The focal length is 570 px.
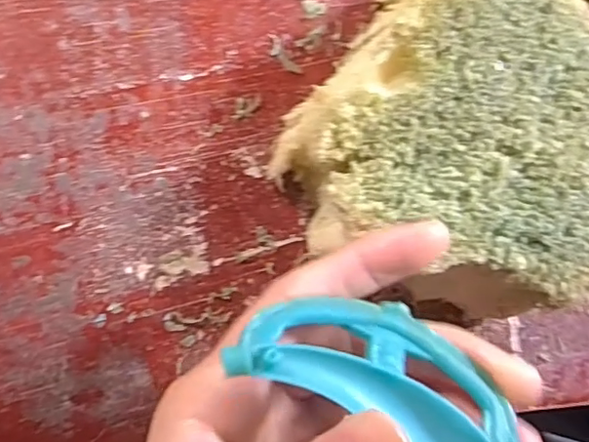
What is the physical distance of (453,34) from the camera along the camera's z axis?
6.54 inches

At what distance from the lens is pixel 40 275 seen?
0.18 metres

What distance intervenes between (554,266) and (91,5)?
16.6 cm

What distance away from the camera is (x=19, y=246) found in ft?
0.58

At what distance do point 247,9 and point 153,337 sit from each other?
0.380 feet

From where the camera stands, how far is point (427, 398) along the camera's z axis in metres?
0.14

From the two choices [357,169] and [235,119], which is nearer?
[357,169]

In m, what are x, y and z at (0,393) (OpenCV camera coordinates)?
(-0.099, 0.058, 0.178)

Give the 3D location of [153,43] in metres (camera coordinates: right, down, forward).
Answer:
(-0.047, -0.058, 0.185)

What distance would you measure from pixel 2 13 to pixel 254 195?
10.0 centimetres

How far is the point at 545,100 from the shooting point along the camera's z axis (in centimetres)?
17.6

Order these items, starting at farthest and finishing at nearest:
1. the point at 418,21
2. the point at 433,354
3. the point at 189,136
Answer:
the point at 189,136
the point at 418,21
the point at 433,354

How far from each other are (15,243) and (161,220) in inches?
1.92

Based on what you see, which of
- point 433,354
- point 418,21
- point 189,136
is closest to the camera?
point 433,354

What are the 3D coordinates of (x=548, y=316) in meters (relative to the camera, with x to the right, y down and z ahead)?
(0.096, 0.037, 0.231)

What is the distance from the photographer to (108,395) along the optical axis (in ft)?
0.61

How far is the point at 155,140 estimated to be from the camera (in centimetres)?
18.7

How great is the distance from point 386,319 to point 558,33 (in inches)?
3.83

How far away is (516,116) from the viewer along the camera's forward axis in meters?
0.17

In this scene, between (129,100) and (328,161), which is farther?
(129,100)

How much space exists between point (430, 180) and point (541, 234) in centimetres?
3.8

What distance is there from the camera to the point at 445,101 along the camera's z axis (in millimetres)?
168
